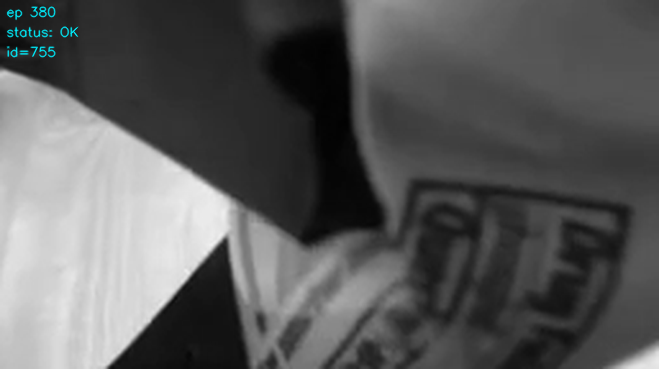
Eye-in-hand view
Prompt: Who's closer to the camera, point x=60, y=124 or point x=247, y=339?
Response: point x=247, y=339

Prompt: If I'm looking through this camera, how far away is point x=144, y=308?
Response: about 0.278 m

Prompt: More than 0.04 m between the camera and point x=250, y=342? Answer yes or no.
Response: yes

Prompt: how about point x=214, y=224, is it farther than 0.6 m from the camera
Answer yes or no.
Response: no

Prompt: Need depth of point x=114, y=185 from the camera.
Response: about 0.341 m

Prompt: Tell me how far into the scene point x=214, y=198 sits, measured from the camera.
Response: about 0.344 m

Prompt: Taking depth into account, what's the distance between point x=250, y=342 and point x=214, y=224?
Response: about 0.259 m

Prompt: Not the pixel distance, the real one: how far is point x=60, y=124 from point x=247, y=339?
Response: about 0.334 m

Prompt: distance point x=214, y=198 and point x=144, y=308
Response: about 0.077 m

